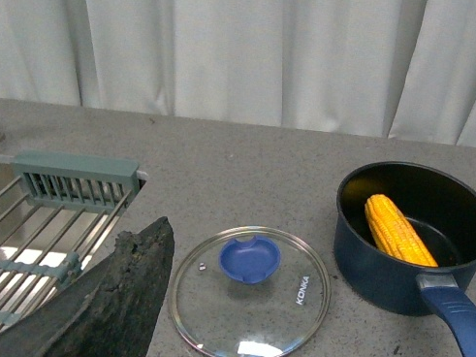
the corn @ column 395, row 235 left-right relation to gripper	Right
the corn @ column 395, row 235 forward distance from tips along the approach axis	23.8 cm
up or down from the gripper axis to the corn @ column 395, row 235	Down
